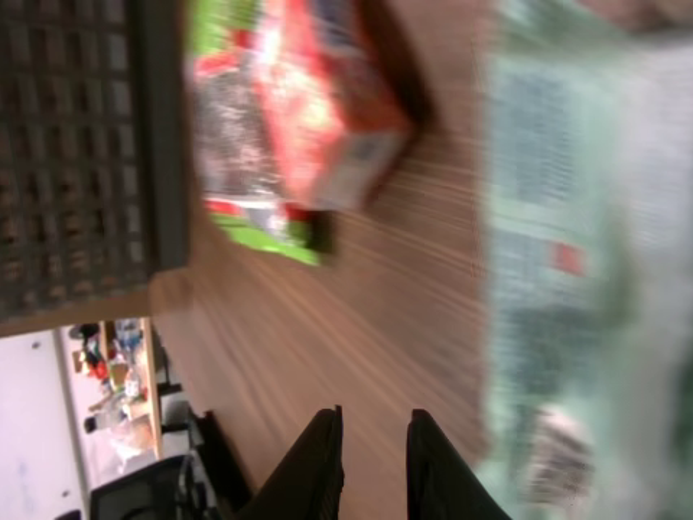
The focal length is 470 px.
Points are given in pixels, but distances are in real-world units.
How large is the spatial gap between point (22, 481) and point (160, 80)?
2.49m

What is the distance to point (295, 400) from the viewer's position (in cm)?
27.7

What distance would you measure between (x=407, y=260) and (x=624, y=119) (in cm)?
8.5

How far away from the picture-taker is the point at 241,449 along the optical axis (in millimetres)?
402

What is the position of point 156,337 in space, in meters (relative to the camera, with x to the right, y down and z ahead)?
(-0.722, 0.295, 1.828)

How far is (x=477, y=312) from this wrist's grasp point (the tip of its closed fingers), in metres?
0.06

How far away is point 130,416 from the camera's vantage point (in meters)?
1.96

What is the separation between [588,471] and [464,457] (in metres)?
0.05

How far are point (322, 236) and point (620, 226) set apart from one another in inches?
5.57

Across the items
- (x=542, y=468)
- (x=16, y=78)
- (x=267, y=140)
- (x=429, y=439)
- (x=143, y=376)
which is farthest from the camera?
(x=143, y=376)

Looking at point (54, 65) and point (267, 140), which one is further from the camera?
point (54, 65)

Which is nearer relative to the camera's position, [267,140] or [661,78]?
[661,78]

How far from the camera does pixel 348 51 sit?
0.15 m

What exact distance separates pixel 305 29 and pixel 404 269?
0.09 m

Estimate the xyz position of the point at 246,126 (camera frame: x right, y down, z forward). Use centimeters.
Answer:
(-4.5, -6.1, 21.6)

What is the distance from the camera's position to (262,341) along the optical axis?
1.039 ft

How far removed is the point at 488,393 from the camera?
0.14 meters

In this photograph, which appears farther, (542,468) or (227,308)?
(227,308)

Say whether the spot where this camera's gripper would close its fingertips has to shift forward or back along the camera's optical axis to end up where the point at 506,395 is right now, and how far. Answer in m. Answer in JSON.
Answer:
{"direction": "forward", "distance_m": 0.037}

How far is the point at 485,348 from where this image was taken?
0.446 ft

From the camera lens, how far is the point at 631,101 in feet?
0.30

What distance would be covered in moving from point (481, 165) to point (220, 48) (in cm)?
15.8

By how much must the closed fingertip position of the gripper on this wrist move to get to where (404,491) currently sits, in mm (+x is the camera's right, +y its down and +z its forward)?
(18, 58, 91)

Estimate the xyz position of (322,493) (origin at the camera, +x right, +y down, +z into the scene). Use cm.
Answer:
(-0.3, 3.5, 7.0)

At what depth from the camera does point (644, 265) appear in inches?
3.65

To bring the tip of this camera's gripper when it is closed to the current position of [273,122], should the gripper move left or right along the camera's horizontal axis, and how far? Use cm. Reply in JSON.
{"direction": "left", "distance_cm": 3.2}

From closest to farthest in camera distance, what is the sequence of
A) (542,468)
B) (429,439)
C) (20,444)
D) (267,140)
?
1. (429,439)
2. (542,468)
3. (267,140)
4. (20,444)
